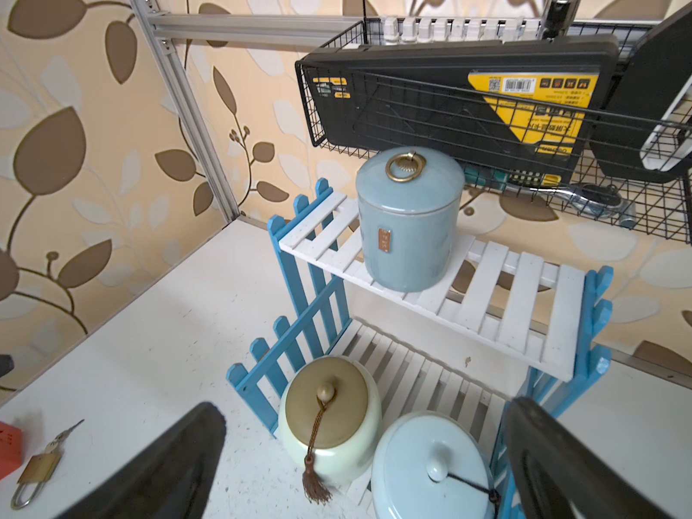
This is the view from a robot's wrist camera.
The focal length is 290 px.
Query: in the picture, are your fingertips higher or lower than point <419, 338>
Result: lower
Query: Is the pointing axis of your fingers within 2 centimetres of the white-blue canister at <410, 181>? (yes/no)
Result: no
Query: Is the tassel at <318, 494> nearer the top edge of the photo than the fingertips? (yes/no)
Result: no
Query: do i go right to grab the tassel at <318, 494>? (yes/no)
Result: no
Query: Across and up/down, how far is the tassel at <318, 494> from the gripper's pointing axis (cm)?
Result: left 4.7 centimetres / down 29.0 centimetres
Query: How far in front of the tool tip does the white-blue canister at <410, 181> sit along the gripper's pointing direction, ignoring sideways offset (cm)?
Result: 13.6 centimetres
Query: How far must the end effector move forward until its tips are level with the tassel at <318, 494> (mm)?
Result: 120 millimetres
